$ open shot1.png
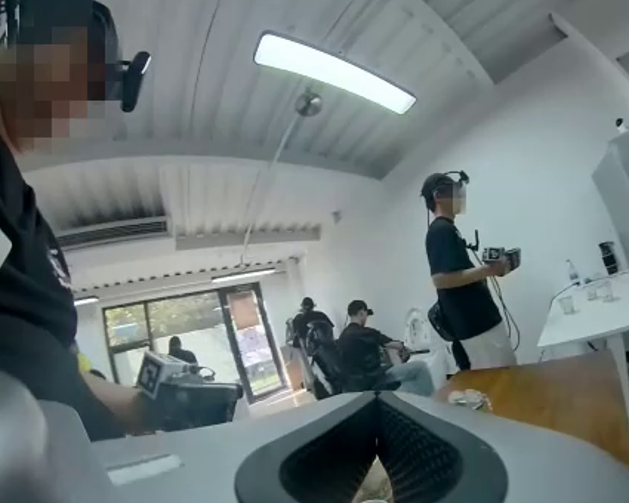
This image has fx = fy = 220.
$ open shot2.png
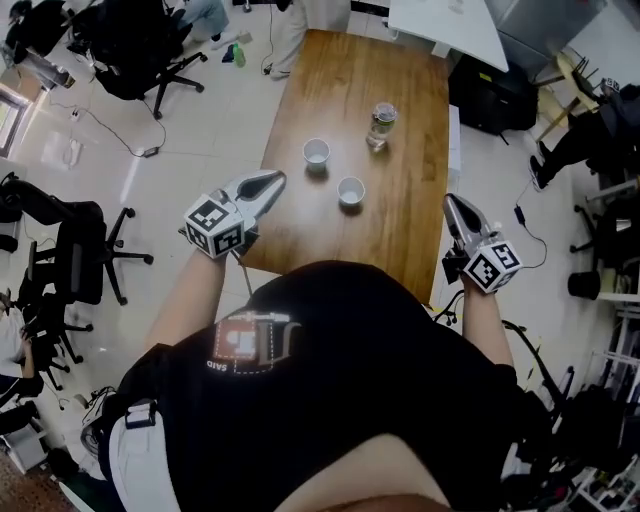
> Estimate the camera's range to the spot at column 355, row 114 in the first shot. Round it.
The distance between the camera and the spot at column 355, row 114 in the first shot comes out to 2.0 meters.
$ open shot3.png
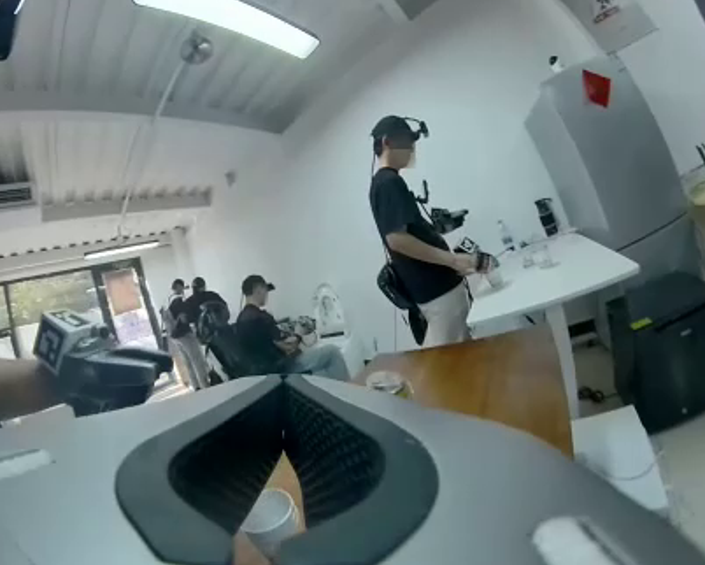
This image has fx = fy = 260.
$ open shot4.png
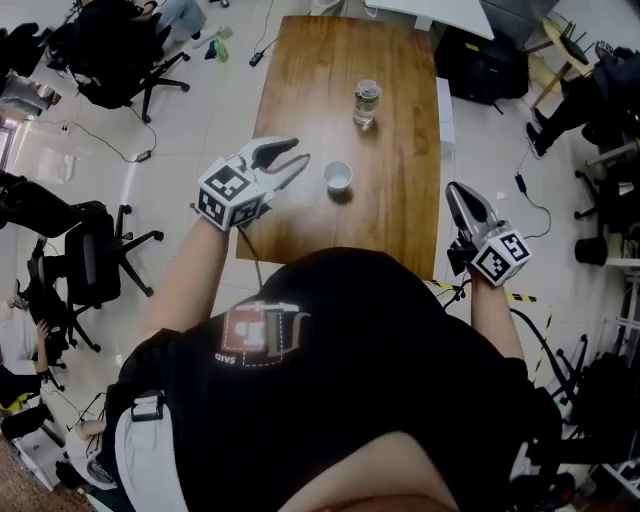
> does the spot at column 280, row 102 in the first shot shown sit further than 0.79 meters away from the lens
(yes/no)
yes
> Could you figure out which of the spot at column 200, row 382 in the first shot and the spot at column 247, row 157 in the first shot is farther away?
When the spot at column 200, row 382 in the first shot and the spot at column 247, row 157 in the first shot are compared by camera distance, the farther is the spot at column 247, row 157 in the first shot.
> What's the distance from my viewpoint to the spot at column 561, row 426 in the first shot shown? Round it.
From the look of it, the spot at column 561, row 426 in the first shot shown is 0.2 meters from the camera.
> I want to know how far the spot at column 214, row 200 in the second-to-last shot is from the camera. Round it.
Along the camera's viewing axis, the spot at column 214, row 200 in the second-to-last shot is 3.5 meters out.
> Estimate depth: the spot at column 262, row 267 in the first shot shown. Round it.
The spot at column 262, row 267 in the first shot shown has a depth from the camera of 5.2 meters.
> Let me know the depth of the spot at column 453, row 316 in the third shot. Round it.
The z-distance from the camera to the spot at column 453, row 316 in the third shot is 1.3 meters.
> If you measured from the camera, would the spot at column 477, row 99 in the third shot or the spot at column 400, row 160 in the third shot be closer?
Weighing the spot at column 477, row 99 in the third shot against the spot at column 400, row 160 in the third shot for camera distance, the nearer is the spot at column 400, row 160 in the third shot.
